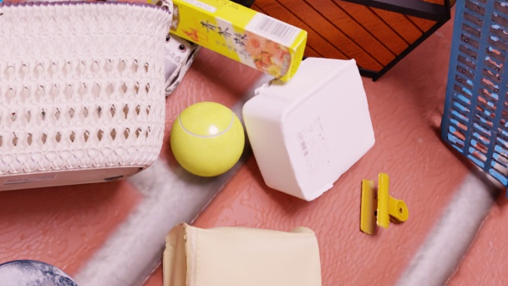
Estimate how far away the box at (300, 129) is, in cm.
70.1
